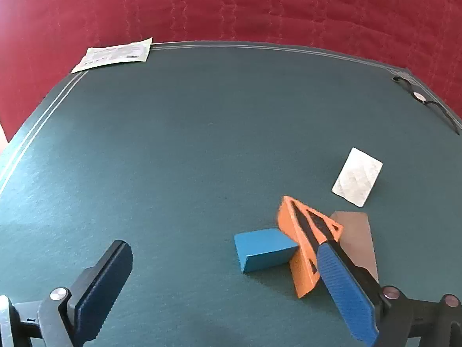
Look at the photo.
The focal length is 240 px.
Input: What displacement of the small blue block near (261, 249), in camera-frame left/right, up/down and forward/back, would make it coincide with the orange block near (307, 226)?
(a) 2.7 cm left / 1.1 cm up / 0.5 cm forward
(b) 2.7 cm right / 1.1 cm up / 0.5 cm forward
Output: b
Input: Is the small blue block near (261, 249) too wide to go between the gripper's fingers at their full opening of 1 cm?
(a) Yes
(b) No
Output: a
